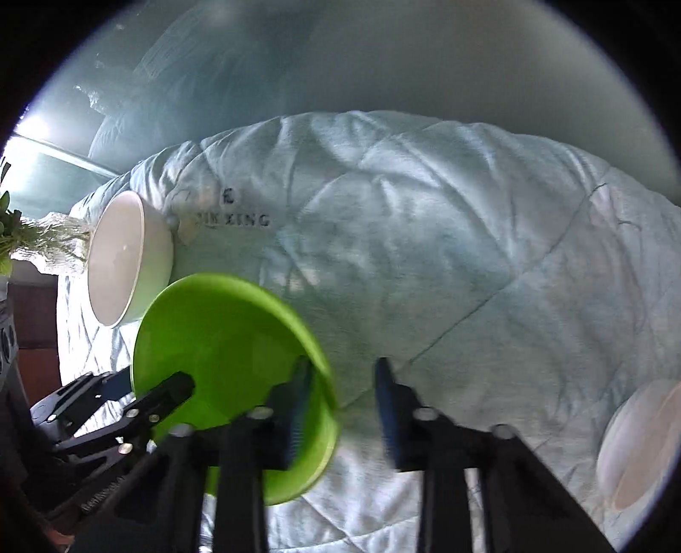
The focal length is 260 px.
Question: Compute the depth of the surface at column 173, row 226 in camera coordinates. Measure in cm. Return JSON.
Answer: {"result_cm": 19.4}

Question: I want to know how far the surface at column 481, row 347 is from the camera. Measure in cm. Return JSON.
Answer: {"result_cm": 13.7}

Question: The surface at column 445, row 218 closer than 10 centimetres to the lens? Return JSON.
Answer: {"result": false}

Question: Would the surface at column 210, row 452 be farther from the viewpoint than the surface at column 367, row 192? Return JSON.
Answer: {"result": false}

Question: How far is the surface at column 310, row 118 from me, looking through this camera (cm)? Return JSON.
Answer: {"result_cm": 15.8}

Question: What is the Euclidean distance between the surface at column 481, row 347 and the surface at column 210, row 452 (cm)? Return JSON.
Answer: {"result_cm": 14.4}

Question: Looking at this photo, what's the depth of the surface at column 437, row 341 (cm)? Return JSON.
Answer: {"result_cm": 14.3}

